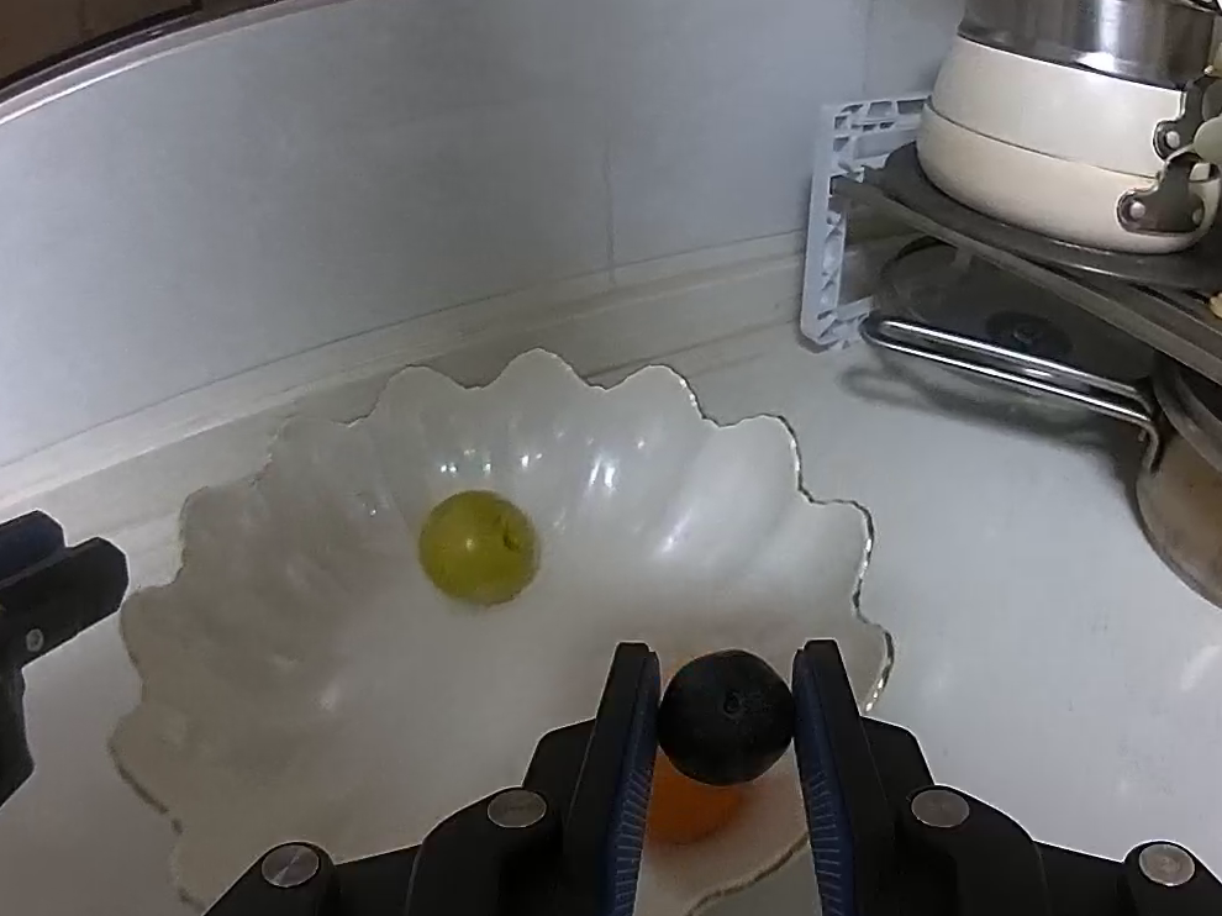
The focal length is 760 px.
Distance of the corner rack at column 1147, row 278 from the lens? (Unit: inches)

12.0 inches

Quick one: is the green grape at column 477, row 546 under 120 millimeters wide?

yep

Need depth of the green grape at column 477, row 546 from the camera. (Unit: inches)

11.5 inches

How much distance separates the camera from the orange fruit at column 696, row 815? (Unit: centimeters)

21.6 centimeters

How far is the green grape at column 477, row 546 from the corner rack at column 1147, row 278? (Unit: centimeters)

31.7 centimeters

